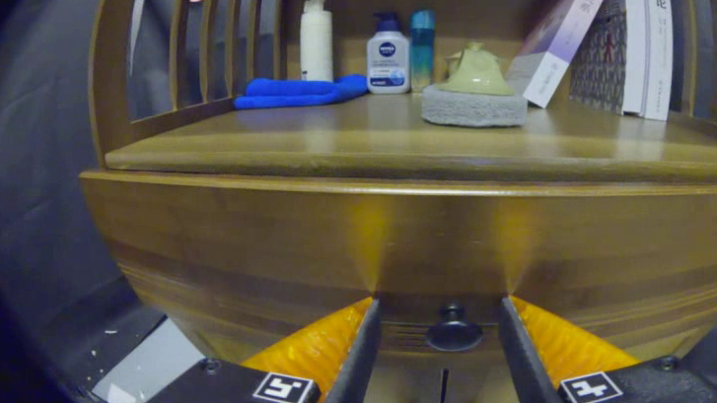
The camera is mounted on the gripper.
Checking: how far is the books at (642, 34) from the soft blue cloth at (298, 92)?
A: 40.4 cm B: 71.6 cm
A
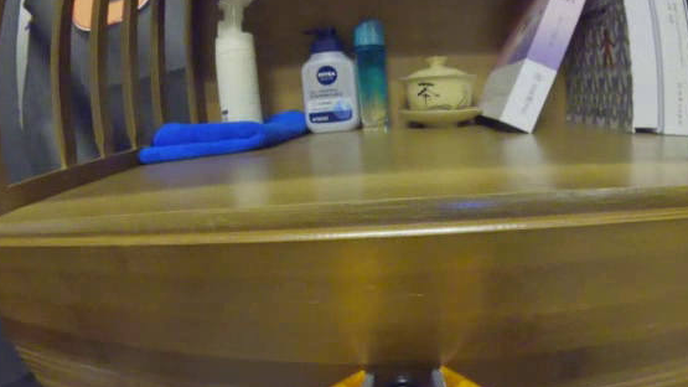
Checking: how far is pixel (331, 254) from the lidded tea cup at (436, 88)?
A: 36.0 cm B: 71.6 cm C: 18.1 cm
A
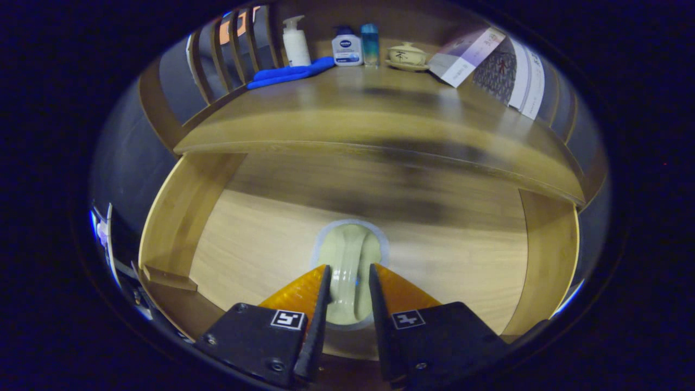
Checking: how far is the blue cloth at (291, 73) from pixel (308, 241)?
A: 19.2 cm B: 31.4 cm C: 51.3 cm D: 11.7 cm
B
